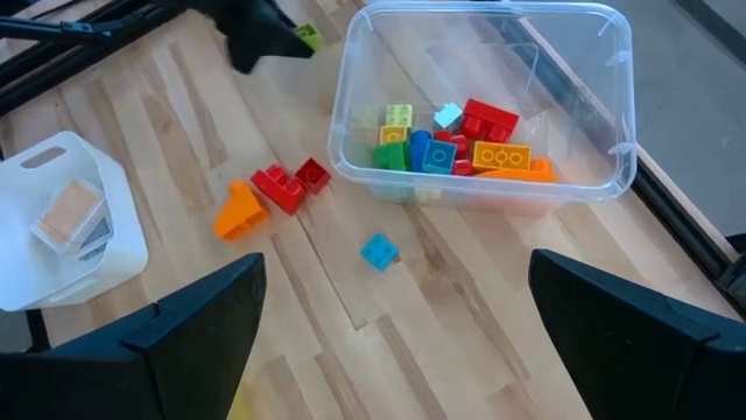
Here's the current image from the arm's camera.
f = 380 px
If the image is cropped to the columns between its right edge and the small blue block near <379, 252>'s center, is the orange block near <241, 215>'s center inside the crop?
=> No.
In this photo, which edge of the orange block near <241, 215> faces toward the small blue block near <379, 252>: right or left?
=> Right.
